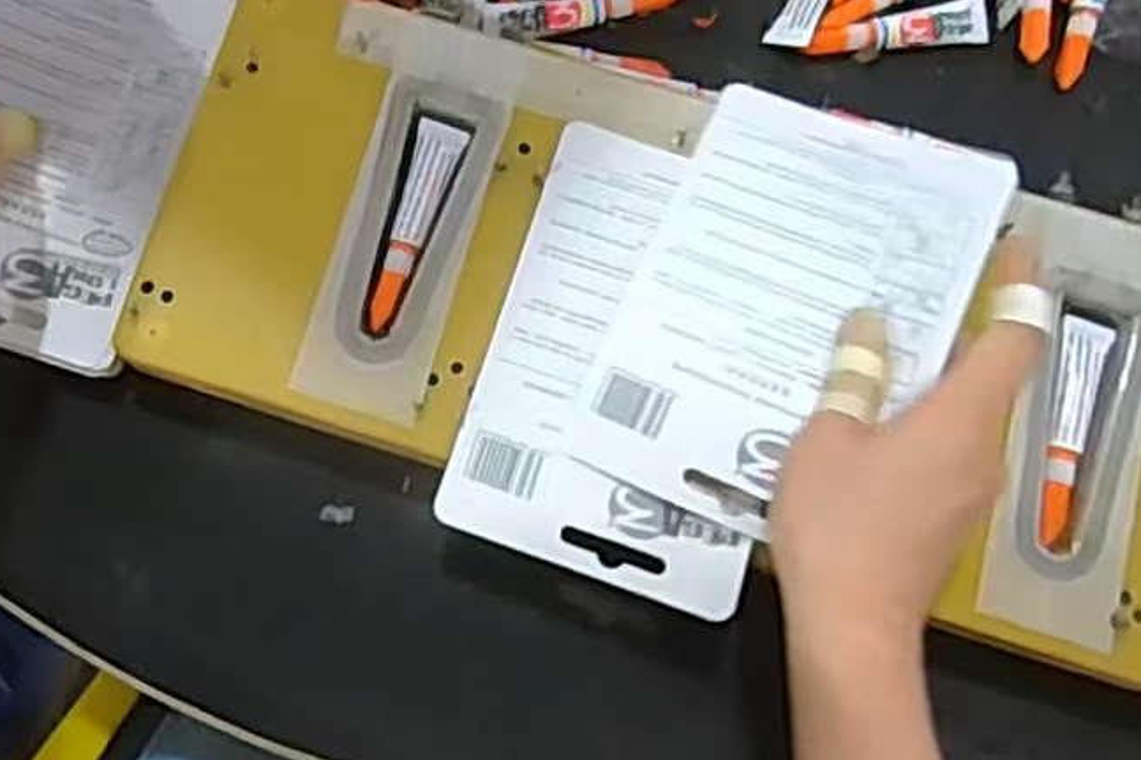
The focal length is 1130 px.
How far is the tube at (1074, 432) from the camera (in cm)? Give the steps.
Opposite edges: (1090, 318), (1044, 549)
Actual size ≈ 9.0 cm
Size in pixels = √((1090 − 1044)² + (549 − 318)²) = 236 px
Depth = focal length × actual size ÷ size in pixels = 1130 × 9.0 ÷ 236 = 43.1 cm
